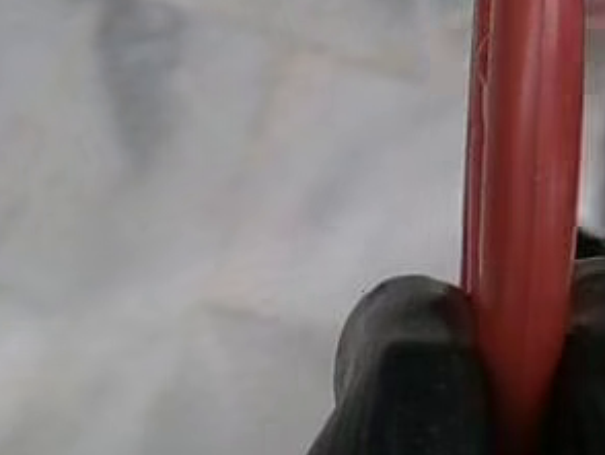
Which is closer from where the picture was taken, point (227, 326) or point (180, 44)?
point (227, 326)

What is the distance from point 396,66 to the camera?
85.0 centimetres

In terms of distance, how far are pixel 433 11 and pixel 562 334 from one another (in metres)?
0.837

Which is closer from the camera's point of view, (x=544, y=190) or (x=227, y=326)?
(x=544, y=190)

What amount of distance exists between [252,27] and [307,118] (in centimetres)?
11.3

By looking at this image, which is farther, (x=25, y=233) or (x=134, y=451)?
(x=25, y=233)

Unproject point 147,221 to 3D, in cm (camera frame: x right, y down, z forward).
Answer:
(-14.2, -0.5, 82.0)

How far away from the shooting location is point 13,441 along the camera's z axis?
2.497 ft

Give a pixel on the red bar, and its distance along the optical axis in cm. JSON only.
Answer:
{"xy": [519, 176], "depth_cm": 7.3}

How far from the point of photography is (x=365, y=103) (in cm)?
84.0

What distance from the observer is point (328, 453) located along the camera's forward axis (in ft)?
0.211

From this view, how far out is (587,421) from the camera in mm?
62

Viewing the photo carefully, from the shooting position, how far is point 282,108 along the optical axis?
842 millimetres

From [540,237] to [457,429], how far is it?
2.0 centimetres

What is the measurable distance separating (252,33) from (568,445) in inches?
32.86

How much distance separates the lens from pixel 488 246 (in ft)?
0.244

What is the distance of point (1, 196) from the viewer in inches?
33.90

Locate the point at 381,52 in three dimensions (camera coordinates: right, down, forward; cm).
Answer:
(8.2, -17.7, 85.5)
